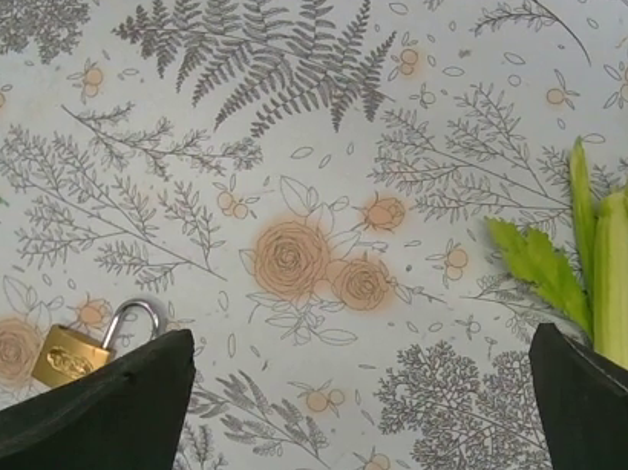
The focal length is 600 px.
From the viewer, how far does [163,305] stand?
340 millimetres

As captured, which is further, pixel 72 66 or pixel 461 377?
pixel 72 66

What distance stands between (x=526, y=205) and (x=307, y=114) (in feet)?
0.412

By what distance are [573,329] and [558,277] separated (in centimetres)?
2.9

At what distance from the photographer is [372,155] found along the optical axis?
0.320m

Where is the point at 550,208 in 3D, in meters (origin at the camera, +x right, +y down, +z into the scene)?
(0.121, -0.013, 0.300)

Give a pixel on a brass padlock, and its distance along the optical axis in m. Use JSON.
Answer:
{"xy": [69, 355], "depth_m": 0.338}

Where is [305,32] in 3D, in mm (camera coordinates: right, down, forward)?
(-4, -109, 331)

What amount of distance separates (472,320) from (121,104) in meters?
0.227

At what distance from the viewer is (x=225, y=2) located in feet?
1.120

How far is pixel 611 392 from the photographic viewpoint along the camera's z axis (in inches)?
3.76

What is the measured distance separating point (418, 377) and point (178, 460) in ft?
0.463

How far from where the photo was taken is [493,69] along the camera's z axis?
31.0 centimetres

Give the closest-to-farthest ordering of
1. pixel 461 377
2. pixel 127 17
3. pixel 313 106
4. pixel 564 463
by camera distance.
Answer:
pixel 564 463, pixel 461 377, pixel 313 106, pixel 127 17

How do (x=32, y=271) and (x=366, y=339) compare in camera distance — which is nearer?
(x=366, y=339)

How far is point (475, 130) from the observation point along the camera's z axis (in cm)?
31.0

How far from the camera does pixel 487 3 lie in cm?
31.2

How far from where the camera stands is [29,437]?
0.084 metres
